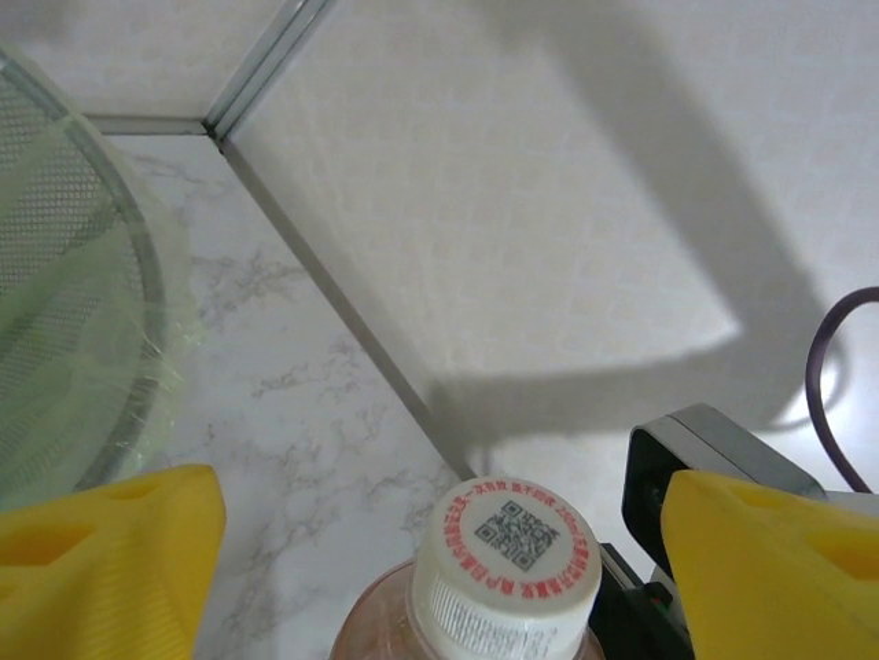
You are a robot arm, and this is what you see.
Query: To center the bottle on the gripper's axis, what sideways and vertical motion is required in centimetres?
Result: 0.1 to the right, 6.0 down
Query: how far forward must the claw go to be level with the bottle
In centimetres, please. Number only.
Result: 1.6
